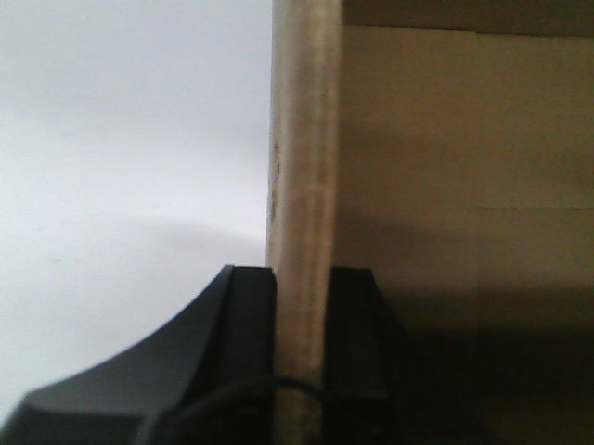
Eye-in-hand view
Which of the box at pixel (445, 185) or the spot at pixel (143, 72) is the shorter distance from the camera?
the box at pixel (445, 185)
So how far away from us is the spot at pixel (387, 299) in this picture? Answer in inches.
12.0 inches
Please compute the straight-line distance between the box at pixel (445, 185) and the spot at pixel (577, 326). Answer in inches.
5.2 inches
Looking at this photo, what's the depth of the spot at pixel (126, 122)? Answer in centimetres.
41.7 centimetres
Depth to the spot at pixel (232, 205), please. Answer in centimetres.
39.2 centimetres
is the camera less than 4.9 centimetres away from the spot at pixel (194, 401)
no
